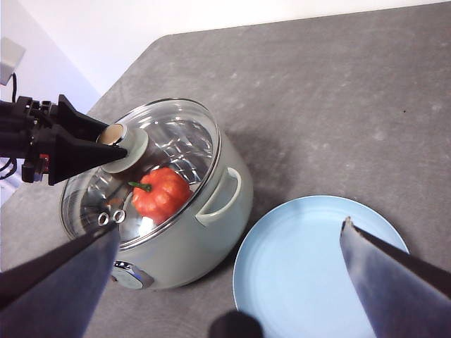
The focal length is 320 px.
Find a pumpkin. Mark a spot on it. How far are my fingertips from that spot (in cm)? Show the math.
Where the fingertips would meet: at (230, 229), depth: about 13.4 cm
Pumpkin: at (161, 193), depth: about 42.2 cm
Forward = object depth - fingertip depth = 42.2 - 13.4 = 28.8 cm
Right of the fingertips: about -9.3 cm
Down from the fingertips: about 0.9 cm
Distance = sqrt(forward^2 + right^2 + down^2) = sqrt(28.8^2 + (-9.3)^2 + 0.9^2) = 30.3 cm
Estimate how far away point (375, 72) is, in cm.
54.5
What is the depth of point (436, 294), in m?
0.059
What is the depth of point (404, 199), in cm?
39.2
